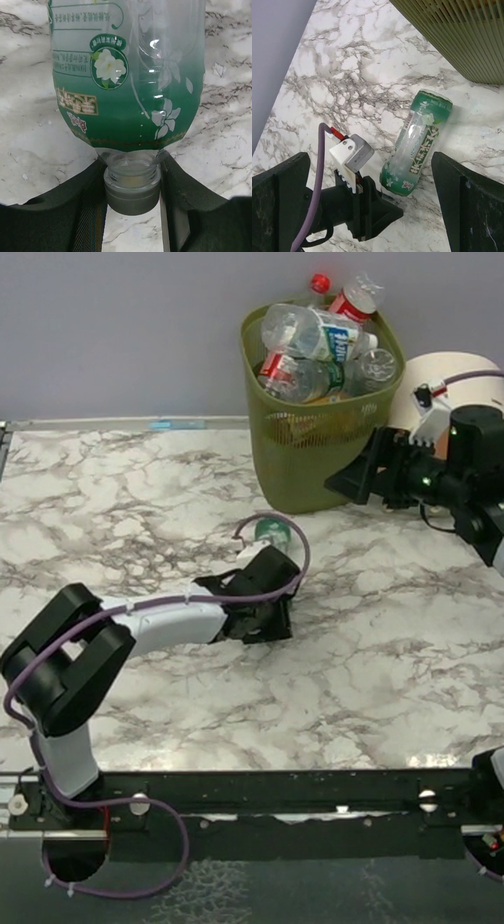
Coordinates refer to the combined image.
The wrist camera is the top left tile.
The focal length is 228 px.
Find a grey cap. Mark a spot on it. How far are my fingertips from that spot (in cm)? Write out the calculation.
Where the fingertips would meet: pixel (134, 157), depth ≈ 14.9 cm
Grey cap: pixel (132, 194), depth ≈ 10.7 cm
Ahead = object depth - fingertip depth = 10.7 - 14.9 = -4.2 cm
Right of the fingertips ≈ 0.1 cm
Down from the fingertips ≈ 1.3 cm
Straight-line distance = √(ahead² + right² + down²) = √((-4.2)² + 0.1² + 1.3²) = 4.4 cm
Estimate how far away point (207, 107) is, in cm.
16.5
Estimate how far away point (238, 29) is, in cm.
15.0
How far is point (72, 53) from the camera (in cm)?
7.7
